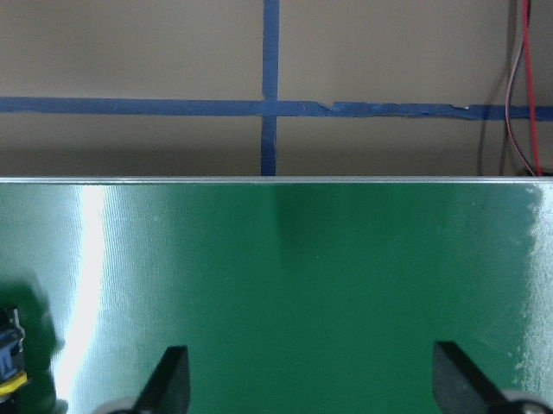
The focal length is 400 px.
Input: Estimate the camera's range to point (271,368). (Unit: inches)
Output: 8.6 in
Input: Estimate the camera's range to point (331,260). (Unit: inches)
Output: 8.3 in
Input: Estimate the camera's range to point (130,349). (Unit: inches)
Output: 8.5 in
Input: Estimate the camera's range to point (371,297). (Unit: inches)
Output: 8.4 in
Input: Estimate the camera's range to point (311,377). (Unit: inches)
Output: 8.6 in
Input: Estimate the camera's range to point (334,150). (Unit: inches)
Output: 10.6 in
